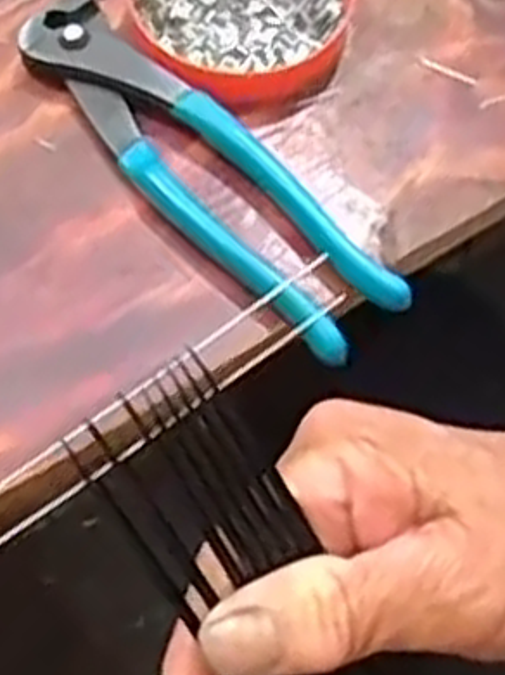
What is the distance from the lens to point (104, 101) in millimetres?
411

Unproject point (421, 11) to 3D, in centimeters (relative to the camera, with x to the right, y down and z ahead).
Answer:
(6.2, -12.0, 43.9)

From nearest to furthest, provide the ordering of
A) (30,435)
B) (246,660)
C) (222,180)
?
1. (246,660)
2. (30,435)
3. (222,180)

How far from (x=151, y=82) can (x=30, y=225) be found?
0.215 ft

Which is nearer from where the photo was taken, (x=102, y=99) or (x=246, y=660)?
(x=246, y=660)

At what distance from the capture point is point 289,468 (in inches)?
11.22

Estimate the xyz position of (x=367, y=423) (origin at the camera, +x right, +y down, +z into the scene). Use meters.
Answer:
(0.027, 0.020, 0.285)

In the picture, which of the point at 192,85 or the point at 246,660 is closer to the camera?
the point at 246,660

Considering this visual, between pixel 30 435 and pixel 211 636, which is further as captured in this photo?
pixel 30 435

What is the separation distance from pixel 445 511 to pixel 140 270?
5.74 inches

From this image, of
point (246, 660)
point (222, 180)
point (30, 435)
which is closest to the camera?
point (246, 660)

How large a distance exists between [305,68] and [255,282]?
89 millimetres

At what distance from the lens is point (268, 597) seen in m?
0.275

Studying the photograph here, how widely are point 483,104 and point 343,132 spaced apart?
53mm

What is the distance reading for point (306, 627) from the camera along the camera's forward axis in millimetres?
269

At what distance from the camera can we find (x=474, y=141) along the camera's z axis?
16.43 inches

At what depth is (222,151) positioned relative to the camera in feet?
1.306

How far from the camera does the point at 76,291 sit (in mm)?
377

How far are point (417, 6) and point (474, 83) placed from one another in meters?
0.039

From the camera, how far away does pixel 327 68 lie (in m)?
0.424

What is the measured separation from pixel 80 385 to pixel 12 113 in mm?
109

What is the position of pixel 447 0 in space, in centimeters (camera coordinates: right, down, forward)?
(7.2, -12.5, 44.4)

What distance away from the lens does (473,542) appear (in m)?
0.268
